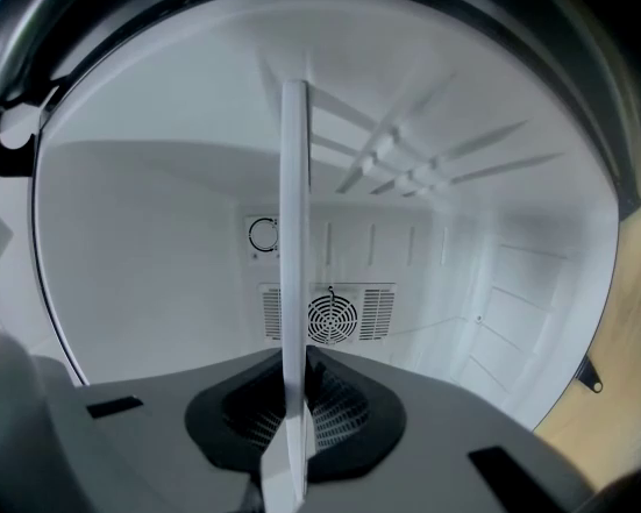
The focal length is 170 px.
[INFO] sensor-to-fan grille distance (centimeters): 24
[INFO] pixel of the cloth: no cloth visible
